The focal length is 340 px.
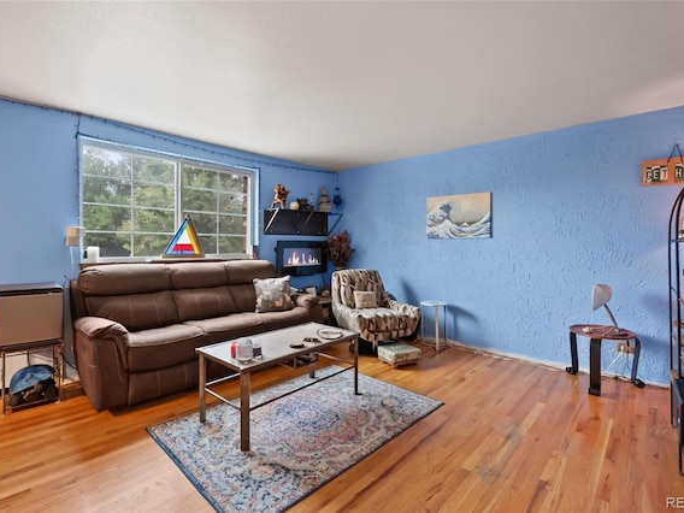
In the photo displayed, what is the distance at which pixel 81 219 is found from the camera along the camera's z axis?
3290 millimetres

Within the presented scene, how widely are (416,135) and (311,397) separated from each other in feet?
9.01

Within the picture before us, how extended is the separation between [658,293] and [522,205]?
4.56ft

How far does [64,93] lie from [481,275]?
417cm

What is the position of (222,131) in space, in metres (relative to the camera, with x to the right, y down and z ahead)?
(-1.22, -1.28, 3.61)

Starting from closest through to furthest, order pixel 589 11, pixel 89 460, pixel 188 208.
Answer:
1. pixel 589 11
2. pixel 89 460
3. pixel 188 208

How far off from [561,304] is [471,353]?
1077 millimetres

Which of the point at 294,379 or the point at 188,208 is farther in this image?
the point at 188,208

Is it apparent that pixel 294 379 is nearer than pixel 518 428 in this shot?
No

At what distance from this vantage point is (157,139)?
369cm

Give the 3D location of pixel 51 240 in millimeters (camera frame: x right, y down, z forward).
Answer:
(-2510, -141, 3116)

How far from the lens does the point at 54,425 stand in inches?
94.7

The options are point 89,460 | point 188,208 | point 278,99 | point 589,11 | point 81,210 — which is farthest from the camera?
point 188,208

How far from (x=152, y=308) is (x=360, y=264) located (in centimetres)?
280

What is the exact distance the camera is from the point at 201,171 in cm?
414

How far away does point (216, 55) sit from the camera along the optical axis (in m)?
2.15

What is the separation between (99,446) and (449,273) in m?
3.55

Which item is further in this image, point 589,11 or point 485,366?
point 485,366

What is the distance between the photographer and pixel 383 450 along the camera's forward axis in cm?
203

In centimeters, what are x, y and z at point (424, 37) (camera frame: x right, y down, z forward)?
(46, -122, 189)

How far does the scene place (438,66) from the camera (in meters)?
2.19

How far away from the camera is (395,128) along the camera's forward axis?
11.1 feet

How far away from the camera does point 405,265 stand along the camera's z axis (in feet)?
15.1
